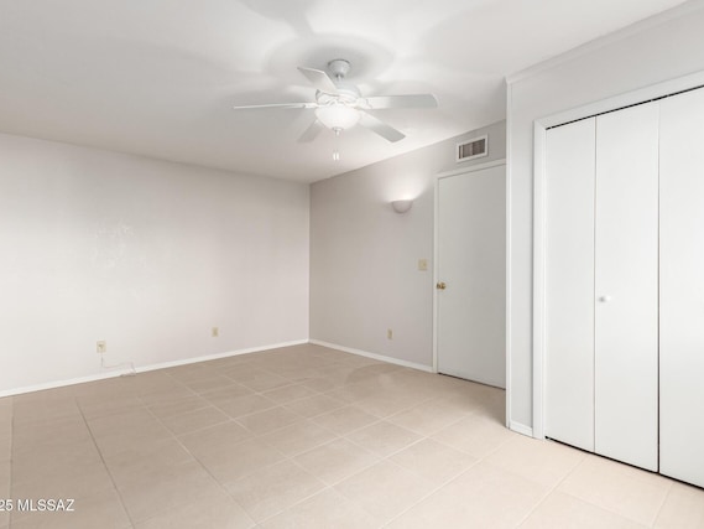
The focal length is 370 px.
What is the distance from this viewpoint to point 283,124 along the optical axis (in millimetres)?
3462

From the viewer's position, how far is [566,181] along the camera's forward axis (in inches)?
93.6

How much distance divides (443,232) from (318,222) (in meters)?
2.31

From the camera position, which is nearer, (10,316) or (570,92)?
(570,92)

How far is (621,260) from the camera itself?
7.07 feet

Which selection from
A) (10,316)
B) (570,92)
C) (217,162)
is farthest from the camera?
(217,162)

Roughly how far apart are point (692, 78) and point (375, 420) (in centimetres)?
284

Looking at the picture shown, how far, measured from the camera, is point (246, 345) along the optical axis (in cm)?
524

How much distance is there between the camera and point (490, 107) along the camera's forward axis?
312 cm

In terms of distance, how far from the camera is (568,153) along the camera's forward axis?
237 centimetres

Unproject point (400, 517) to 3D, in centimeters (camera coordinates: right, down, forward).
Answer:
(23, 118, 175)

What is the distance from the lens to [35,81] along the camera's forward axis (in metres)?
2.68

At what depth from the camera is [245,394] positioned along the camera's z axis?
138 inches

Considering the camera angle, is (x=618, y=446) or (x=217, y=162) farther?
(x=217, y=162)

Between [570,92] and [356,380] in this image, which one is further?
[356,380]

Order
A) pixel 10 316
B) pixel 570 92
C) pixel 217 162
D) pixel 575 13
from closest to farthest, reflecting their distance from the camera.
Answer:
pixel 575 13 < pixel 570 92 < pixel 10 316 < pixel 217 162

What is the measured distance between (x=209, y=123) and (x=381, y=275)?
2566 mm

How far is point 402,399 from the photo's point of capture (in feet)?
10.8

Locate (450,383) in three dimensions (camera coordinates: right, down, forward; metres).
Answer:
(1.00, 1.19, 3.72)

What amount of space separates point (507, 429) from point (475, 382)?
1084 millimetres

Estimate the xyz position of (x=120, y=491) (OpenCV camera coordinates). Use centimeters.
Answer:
(-122, 120, 201)

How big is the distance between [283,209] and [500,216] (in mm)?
3245

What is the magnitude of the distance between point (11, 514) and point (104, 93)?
2.69 metres
